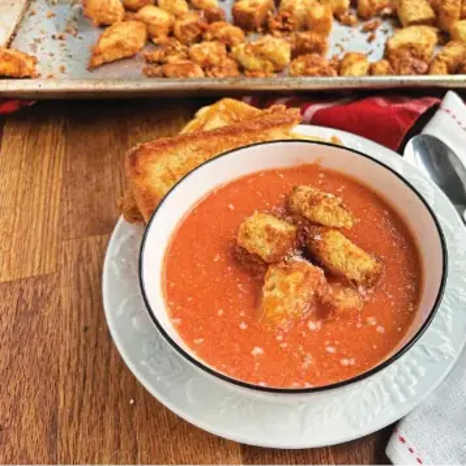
Query: Which is at less depth: the white plate or the toasted bread crust seen at (196, 152)?
Result: white plate
Query: Judging by the image, how wide do you think the white bowl seen at (289, 159) is? Measure in centimeters.
Result: 16.0
Query: Does the bowl of tomato soup seen at (291, 266) stretch wider than 20 cm? Answer yes or no.
Result: No.
Query: Say the depth of the white bowl seen at (289, 159). Measure in centimeters.
Result: 50.8
